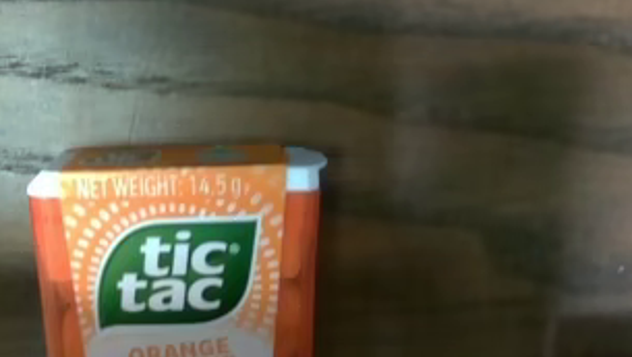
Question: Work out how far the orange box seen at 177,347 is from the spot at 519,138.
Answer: 2.2 in.

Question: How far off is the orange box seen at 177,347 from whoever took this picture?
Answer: 3.4 in.

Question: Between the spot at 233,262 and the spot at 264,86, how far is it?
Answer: 1.0 in.

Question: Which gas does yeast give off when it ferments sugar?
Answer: Carbon dioxide

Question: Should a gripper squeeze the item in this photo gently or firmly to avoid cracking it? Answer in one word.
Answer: Gently

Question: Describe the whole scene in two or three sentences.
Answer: An orange-flavoured Tic Tac pack lies on a dark surface with a wood-like grain. Its lower end runs out of the bottom of the photo, and the rest of the surface in view looks clear.

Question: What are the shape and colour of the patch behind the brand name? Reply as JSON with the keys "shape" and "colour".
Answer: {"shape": "leaf", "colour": "green"}

